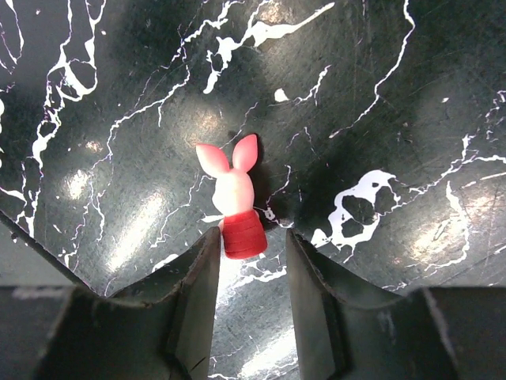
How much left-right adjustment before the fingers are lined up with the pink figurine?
left: 0.003 meters

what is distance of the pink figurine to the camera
around 0.141 meters

